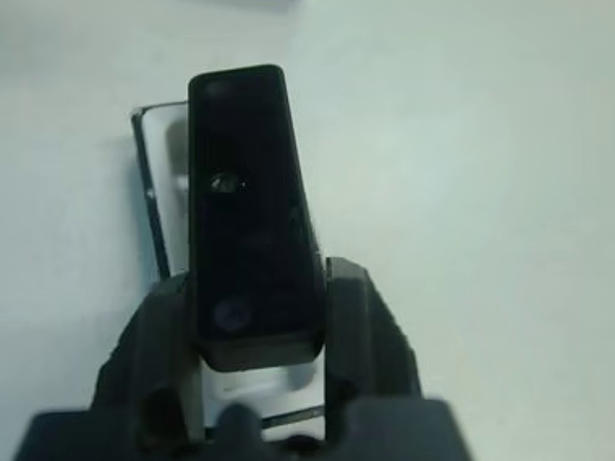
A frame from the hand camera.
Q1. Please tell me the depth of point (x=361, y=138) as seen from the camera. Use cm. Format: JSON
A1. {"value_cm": 19.6}

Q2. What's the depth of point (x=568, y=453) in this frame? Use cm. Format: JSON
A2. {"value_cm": 15.8}

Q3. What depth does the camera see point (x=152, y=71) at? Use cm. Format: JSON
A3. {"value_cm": 19.2}

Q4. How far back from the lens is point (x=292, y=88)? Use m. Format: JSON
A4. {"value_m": 0.200}

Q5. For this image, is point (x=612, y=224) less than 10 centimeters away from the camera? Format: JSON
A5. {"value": false}

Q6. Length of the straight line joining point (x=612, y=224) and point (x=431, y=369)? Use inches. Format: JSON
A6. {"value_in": 3.8}

